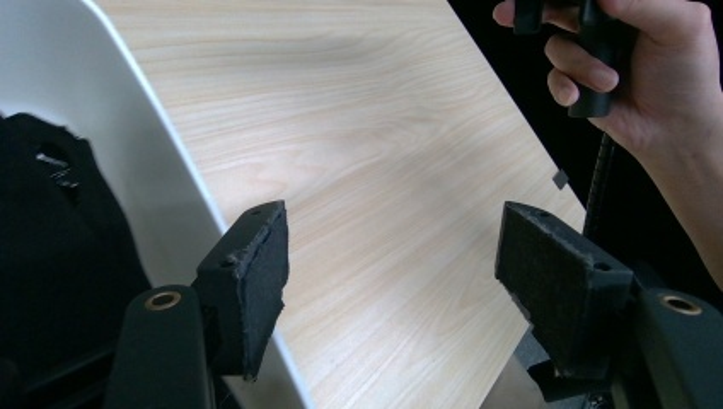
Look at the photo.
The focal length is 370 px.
**Need depth of pixel 655,171 from the camera. Reply in plain English.**
Relative to the camera, pixel 655,171 sits at a depth of 26.3 cm.

**what depth is pixel 142,111 at
Reply in plain English.**
From the viewpoint of this photo, pixel 142,111 is 15.5 cm away.

**Along the camera's viewing axis, how much farther is pixel 468,237 than pixel 684,132? Reply in plain English.**
Along the optical axis, pixel 468,237 is offset behind pixel 684,132 by 14.8 cm.

**How far apart, point to point, are the bin wall at pixel 154,171 and pixel 171,198? Reply in plain English.**
Pixel 171,198 lies at a distance from the bin wall at pixel 154,171 of about 1.5 cm.

**Let me know the depth of the bin wall at pixel 154,171. Reply in plain English.**
The z-distance from the camera to the bin wall at pixel 154,171 is 16.5 cm.

**How far does pixel 171,198 lie from the point of view of this shot? Reply in plain English.**
Relative to the camera, pixel 171,198 sits at a depth of 16.2 cm.

**In this picture, how far from the camera is pixel 570,86? Reply in plain English.**
The scene depth at pixel 570,86 is 23.5 cm.

**Compute the depth of pixel 452,246 in camera coordinates. Reply in plain English.**
The distance between the camera and pixel 452,246 comes out to 36.5 cm.

